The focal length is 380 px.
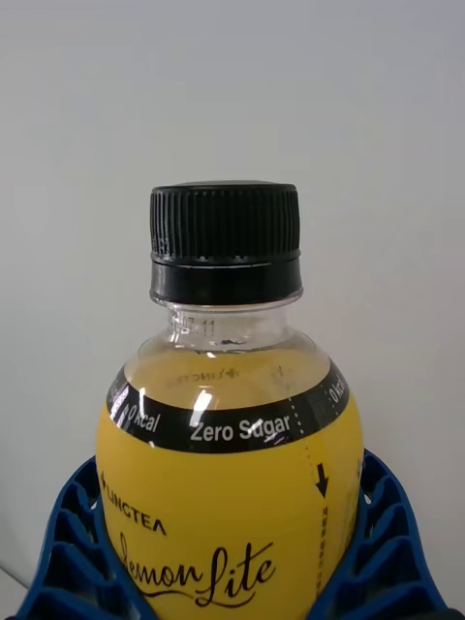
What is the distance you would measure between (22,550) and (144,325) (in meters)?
0.487

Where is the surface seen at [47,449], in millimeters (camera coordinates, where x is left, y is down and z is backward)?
(204, 154, -419)

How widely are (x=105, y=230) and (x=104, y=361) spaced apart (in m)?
0.117

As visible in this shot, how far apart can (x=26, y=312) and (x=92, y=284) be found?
0.316 ft

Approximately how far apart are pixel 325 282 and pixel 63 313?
0.239 meters

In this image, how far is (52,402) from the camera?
1.264 feet

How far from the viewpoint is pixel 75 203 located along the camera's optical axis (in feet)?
0.962

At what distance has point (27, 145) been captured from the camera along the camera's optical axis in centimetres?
30.4

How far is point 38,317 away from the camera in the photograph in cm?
35.2

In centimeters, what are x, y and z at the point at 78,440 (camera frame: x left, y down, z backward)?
(15.4, 13.1, -38.3)

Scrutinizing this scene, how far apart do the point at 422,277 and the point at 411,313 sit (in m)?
0.018

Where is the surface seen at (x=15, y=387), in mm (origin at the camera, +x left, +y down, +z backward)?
(236, 83, -412)

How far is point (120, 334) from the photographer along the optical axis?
12.31 inches

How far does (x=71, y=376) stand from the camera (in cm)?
35.9

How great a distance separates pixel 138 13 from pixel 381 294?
0.234 m

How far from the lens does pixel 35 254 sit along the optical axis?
33.0cm

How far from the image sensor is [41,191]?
0.308m

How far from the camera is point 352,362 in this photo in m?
0.205
